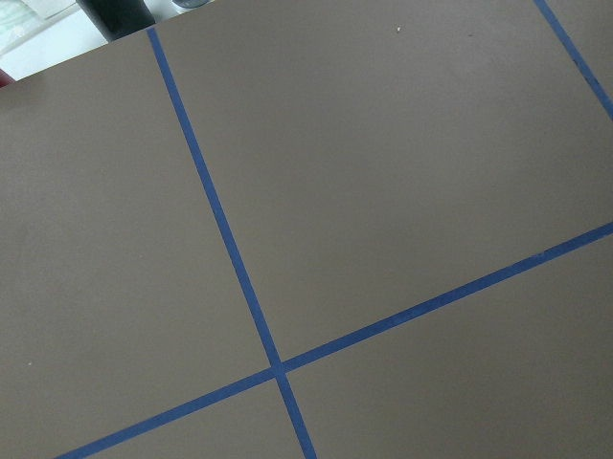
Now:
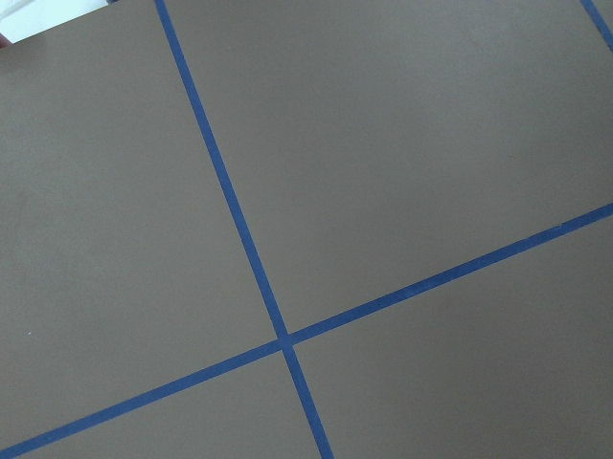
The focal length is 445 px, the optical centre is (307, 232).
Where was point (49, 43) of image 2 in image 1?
[49, 81]
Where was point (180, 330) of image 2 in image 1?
[176, 359]
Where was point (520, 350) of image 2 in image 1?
[506, 375]
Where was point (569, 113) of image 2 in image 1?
[549, 143]
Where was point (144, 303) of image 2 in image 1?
[141, 333]
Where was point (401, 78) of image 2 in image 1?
[388, 112]
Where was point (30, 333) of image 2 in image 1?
[30, 364]
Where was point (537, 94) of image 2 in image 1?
[518, 125]
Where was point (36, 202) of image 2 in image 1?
[37, 235]
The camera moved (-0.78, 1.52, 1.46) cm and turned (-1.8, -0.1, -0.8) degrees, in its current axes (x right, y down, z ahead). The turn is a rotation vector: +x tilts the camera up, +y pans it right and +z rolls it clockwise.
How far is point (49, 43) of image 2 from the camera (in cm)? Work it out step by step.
In image 1: (49, 81)
Lens distortion: small
Corrected for the turn = (49, 81) rotated by (1.8, 0.1, 0.8) degrees = (49, 62)
Disparity in y = 62 − 43 = 19 px
Pixels from centre = 62 − 232 = -170 px
Depth = (focal length × move down − pixels from centre × move ahead) ÷ disparity = (445 × 1.52 − (-170) × 1.46) ÷ 19 = (676.4 − (-248.2)) ÷ 19 = 924.6 ÷ 19 = 48.7 cm
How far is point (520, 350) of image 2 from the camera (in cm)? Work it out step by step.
In image 1: (506, 375)
Lens distortion: small
Corrected for the turn = (506, 375) rotated by (1.8, 0.1, 0.8) degrees = (503, 363)
Disparity in x = 503 − 520 = -17 px
Pixels from centre = 503 − 307 = 196 px
Depth = (focal length × move right − pixels from centre × move ahead) ÷ disparity = (445 × (-0.78) − 196 × 1.46) ÷ (-17) = (-347.1 − 286.16) ÷ (-17) = -633.26 ÷ (-17) = 37.3 cm
